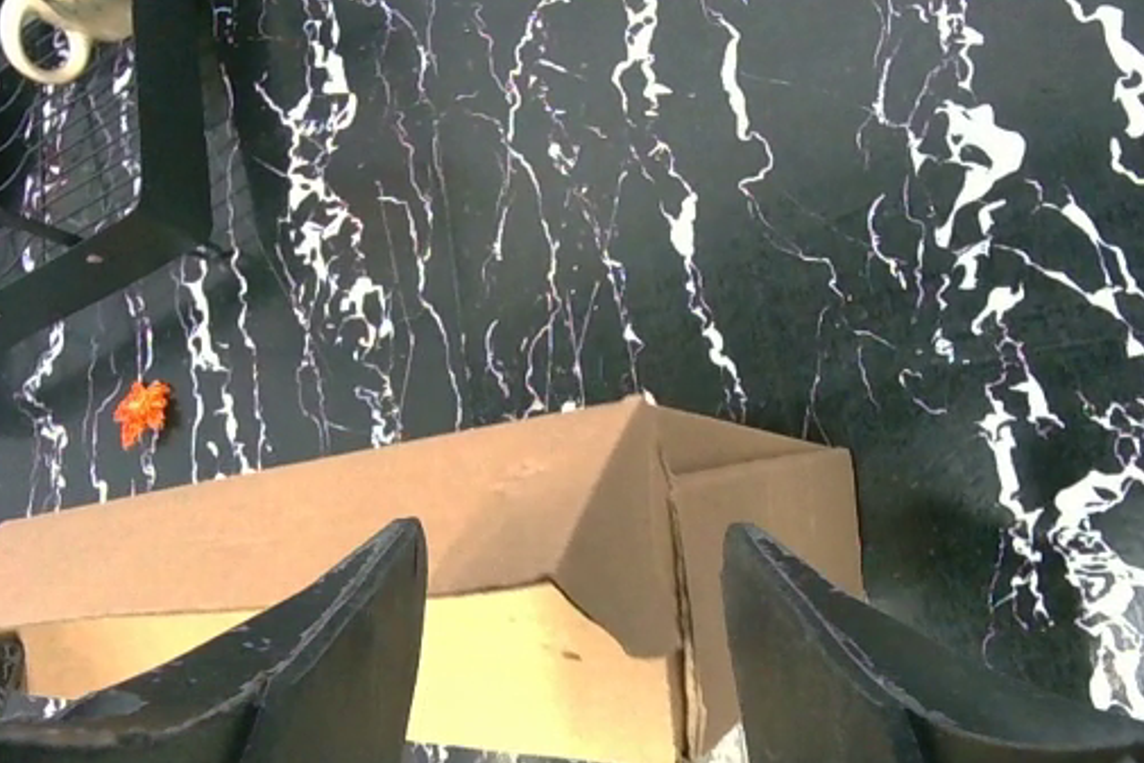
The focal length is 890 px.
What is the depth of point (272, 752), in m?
0.076
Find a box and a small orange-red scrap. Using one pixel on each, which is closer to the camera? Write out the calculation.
Box: pixel (576, 526), depth ≈ 17.4 cm
Small orange-red scrap: pixel (143, 408), depth ≈ 55.8 cm
Depths: 17.4 < 55.8
Answer: box
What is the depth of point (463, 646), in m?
0.206
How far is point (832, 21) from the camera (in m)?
0.375
